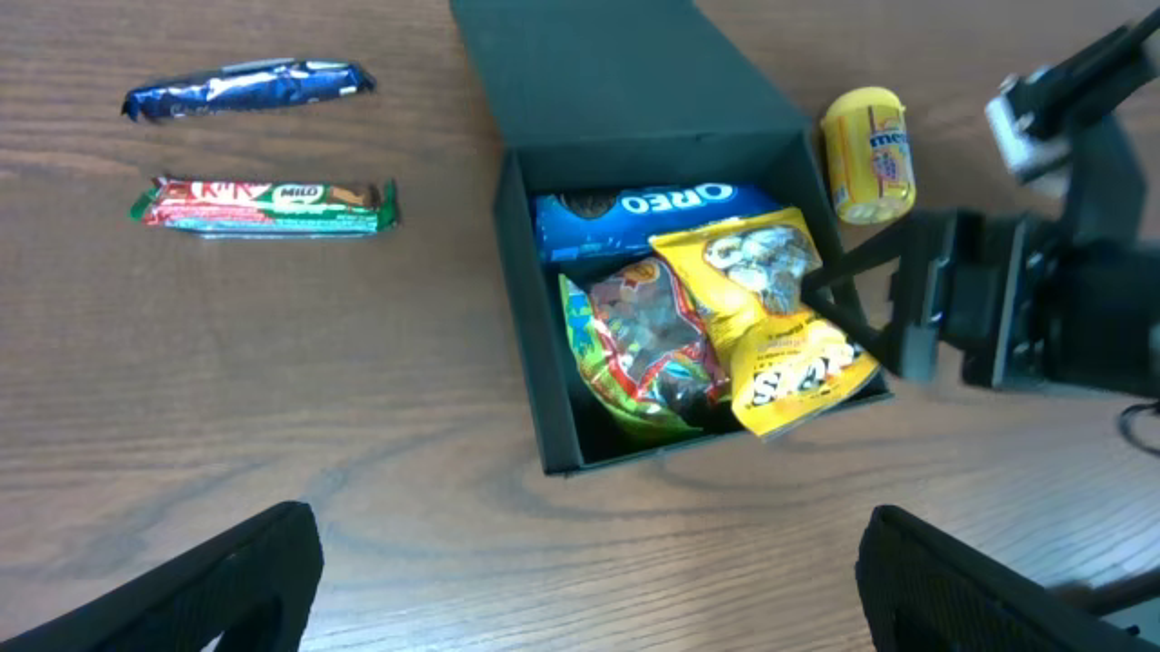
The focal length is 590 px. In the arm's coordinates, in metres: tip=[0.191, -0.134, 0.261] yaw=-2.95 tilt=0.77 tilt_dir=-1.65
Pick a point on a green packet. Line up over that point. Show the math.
Green packet: pixel (220, 209)
Spot straight below the gripper: (464, 506)
Offset right in the picture ≈ -0.149 m
Offset up in the picture ≈ 0.160 m
Picture right, in the arm's axes = (cos(yaw), sin(yaw)) = (cos(-2.95), sin(-2.95)) = (-0.982, -0.190)
Picture up, in the arm's axes = (-sin(yaw), cos(yaw)) = (0.190, -0.982)
Move = offset right × picture right + offset up × picture up = -0.149 × (-0.982, -0.190) + 0.160 × (0.190, -0.982) = (0.177, -0.129) m
Goal = tip + move = (0.191, -0.134) + (0.177, -0.129) = (0.368, -0.263) m
Distance to move = √(0.177² + (-0.129)²) = 0.219 m
Lined up to begin with (within 0.02 m)? 0.219 ≥ 0.02, so no
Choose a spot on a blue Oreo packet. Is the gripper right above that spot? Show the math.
Blue Oreo packet: pixel (593, 225)
Spot straight below the gripper: (464, 506)
Offset right in the picture ≈ 0.064 m
Offset up in the picture ≈ 0.167 m
Picture right, in the arm's axes = (cos(yaw), sin(yaw)) = (cos(-2.95), sin(-2.95)) = (-0.982, -0.190)
Picture up, in the arm's axes = (-sin(yaw), cos(yaw)) = (0.190, -0.982)
Move = offset right × picture right + offset up × picture up = 0.064 × (-0.982, -0.190) + 0.167 × (0.190, -0.982) = (-0.031, -0.176) m
Goal = tip + move = (0.191, -0.134) + (-0.031, -0.176) = (0.160, -0.310) m
Distance to move = √((-0.031)² + (-0.176)²) = 0.179 m
Lined up (within 0.02 m)? 0.179 ≥ 0.02, so no
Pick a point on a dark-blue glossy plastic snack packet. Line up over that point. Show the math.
Dark-blue glossy plastic snack packet: pixel (276, 82)
Spot straight below the gripper: (464, 506)
Offset right in the picture ≈ -0.133 m
Offset up in the picture ≈ 0.250 m
Picture right, in the arm's axes = (cos(yaw), sin(yaw)) = (cos(-2.95), sin(-2.95)) = (-0.982, -0.190)
Picture up, in the arm's axes = (-sin(yaw), cos(yaw)) = (0.190, -0.982)
Move = offset right × picture right + offset up × picture up = -0.133 × (-0.982, -0.190) + 0.250 × (0.190, -0.982) = (0.178, -0.220) m
Goal = tip + move = (0.191, -0.134) + (0.178, -0.220) = (0.369, -0.354) m
Distance to move = √(0.178² + (-0.220)²) = 0.283 m
Lined up to begin with (within 0.02 m)? 0.283 ≥ 0.02, so no
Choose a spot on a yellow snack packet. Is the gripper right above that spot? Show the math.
Yellow snack packet: pixel (738, 259)
Spot straight below the gripper: (464, 506)
Offset right in the picture ≈ 0.153 m
Offset up in the picture ≈ 0.149 m
Picture right, in the arm's axes = (cos(yaw), sin(yaw)) = (cos(-2.95), sin(-2.95)) = (-0.982, -0.190)
Picture up, in the arm's axes = (-sin(yaw), cos(yaw)) = (0.190, -0.982)
Move = offset right × picture right + offset up × picture up = 0.153 × (-0.982, -0.190) + 0.149 × (0.190, -0.982) = (-0.122, -0.175) m
Goal = tip + move = (0.191, -0.134) + (-0.122, -0.175) = (0.069, -0.309) m
Distance to move = √((-0.122)² + (-0.175)²) = 0.213 m
Lined up (within 0.02 m)? 0.213 ≥ 0.02, so no
